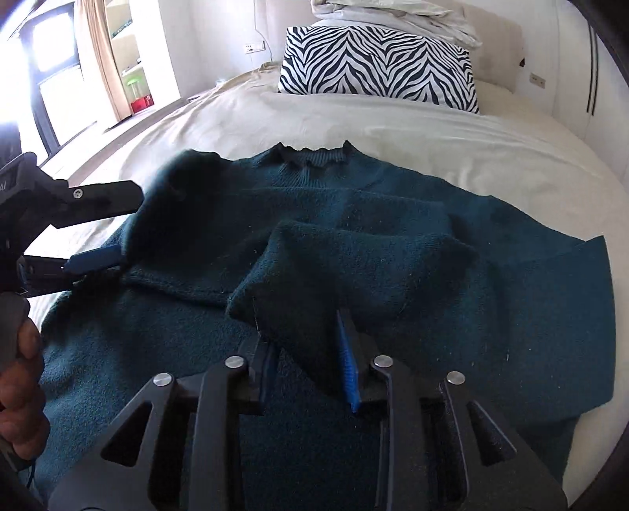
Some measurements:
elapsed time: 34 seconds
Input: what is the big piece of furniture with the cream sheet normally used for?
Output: sleeping on
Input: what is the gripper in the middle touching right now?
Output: the dark teal garment
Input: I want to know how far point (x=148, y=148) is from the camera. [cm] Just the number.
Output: 44.9
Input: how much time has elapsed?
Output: 34 seconds have elapsed.
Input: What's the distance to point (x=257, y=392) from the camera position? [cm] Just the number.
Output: 6.7
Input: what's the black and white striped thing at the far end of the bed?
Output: it's a pillow with a zebra pattern.
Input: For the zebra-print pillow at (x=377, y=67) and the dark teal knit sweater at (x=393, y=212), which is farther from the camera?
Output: zebra-print pillow
